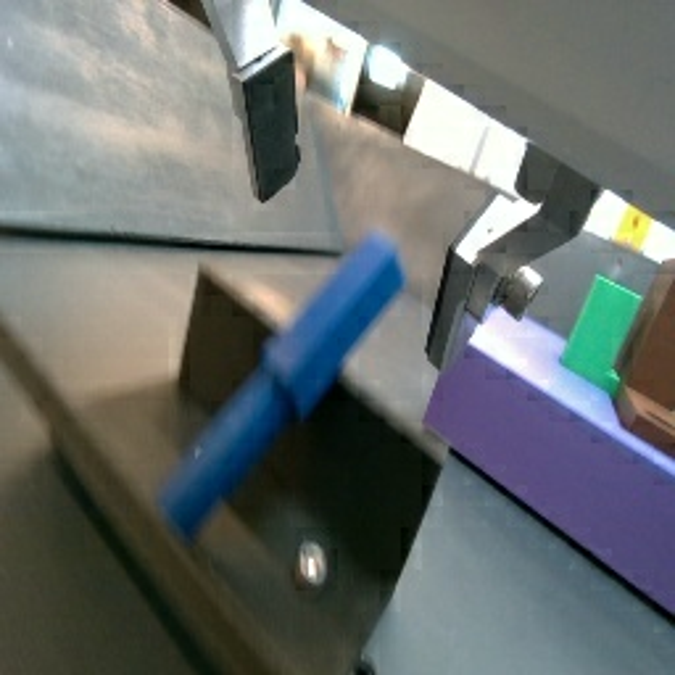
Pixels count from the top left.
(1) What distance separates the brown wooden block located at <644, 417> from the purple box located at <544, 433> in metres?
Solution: Just about 0.055 m.
